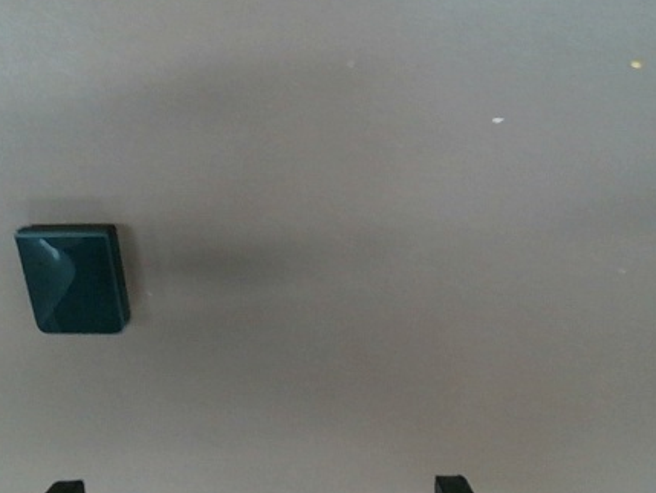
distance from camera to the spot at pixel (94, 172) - 41.0cm.
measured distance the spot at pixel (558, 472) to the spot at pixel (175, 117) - 39.9cm.
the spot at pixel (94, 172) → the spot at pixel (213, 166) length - 8.6cm.
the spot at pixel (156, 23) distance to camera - 37.3cm.
